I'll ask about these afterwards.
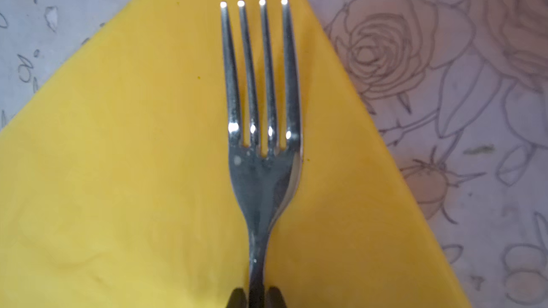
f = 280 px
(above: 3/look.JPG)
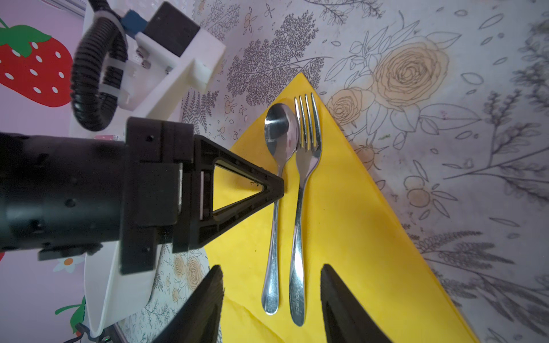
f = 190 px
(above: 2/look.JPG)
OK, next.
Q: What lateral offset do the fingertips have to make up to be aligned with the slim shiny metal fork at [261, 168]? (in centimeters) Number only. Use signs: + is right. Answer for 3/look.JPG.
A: 0.3
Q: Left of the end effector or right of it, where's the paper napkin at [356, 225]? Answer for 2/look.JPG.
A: right
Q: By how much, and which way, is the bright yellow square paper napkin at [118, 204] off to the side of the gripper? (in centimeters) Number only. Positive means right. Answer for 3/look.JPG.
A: -4.9
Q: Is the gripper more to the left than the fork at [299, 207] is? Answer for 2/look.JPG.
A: yes
